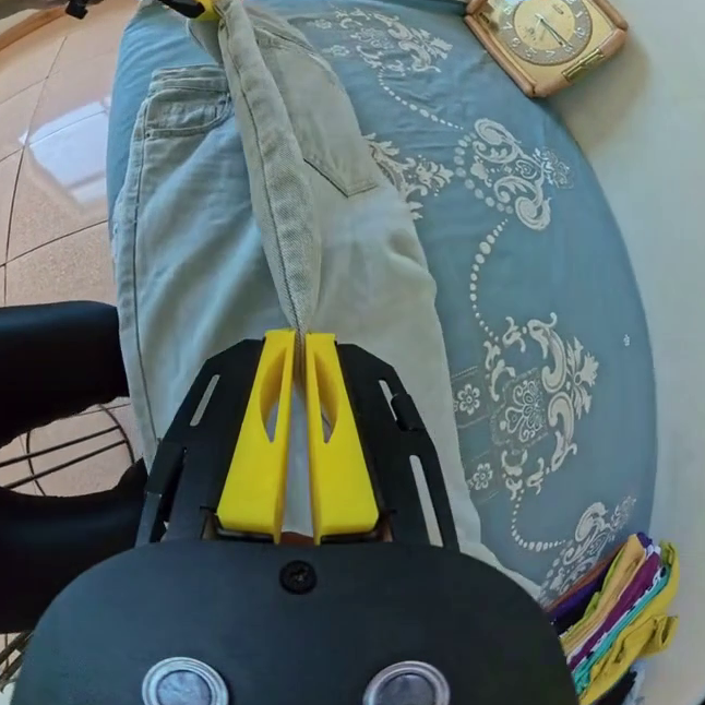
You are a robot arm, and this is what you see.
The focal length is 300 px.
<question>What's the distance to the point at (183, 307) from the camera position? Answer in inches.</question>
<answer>Approximately 11 in</answer>
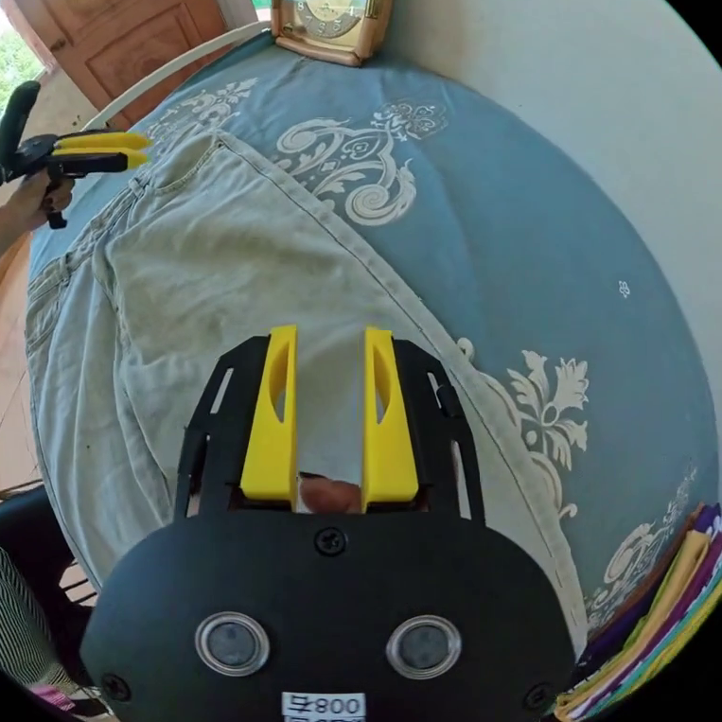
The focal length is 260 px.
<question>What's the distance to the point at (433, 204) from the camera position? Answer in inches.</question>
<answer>Approximately 10 in</answer>
